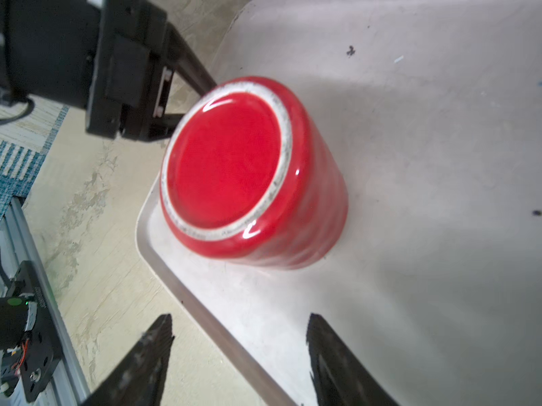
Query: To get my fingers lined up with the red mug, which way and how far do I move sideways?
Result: right 4 millimetres
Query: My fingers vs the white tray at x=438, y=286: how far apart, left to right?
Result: right 103 millimetres
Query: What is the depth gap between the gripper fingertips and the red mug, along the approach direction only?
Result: 12 millimetres
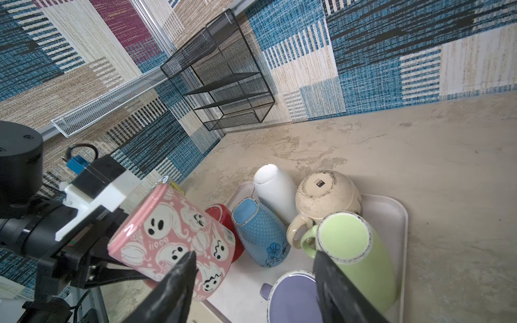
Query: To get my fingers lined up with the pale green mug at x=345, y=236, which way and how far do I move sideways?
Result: right 98 millimetres
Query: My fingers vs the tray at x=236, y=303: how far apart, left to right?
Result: left 35 millimetres
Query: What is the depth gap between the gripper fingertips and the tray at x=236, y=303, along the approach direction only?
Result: 112 millimetres
